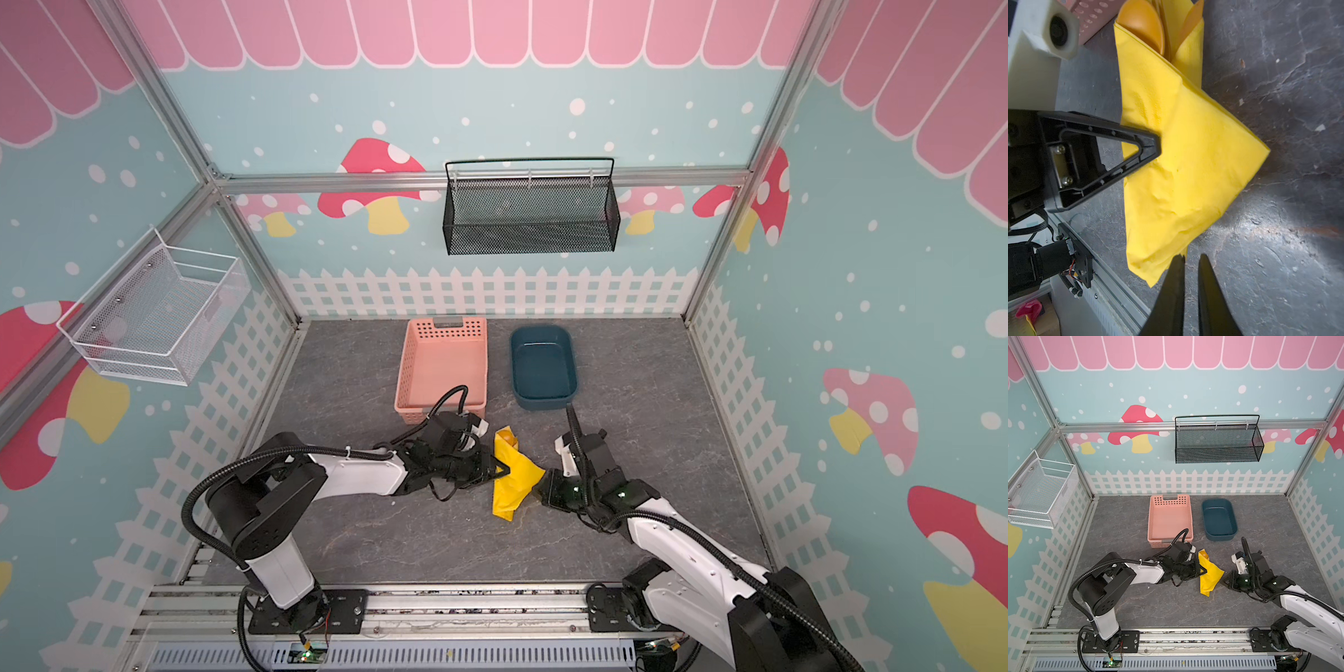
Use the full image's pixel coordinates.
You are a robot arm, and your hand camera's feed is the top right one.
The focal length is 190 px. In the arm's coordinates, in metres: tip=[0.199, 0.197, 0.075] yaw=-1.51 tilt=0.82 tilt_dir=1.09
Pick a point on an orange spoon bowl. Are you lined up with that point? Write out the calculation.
Orange spoon bowl: pixel (1142, 20)
Where the gripper would land, going straight down: (1247, 226)
Offset right in the picture ≈ -0.049 m
Offset up in the picture ≈ 0.135 m
Picture right, in the arm's axes = (cos(yaw), sin(yaw)) = (cos(-1.51), sin(-1.51)) = (0.061, -0.998)
Picture up, in the arm's axes = (-sin(yaw), cos(yaw)) = (0.998, 0.061)
Move = offset right × picture right + offset up × picture up = -0.049 × (0.061, -0.998) + 0.135 × (0.998, 0.061) = (0.132, 0.057) m
Goal = tip + move = (0.199, 0.197) + (0.132, 0.057) = (0.331, 0.254) m
Length of the move = √(0.132² + 0.057²) = 0.144 m
Lined up (within 0.02 m)? 0.144 ≥ 0.02, so no
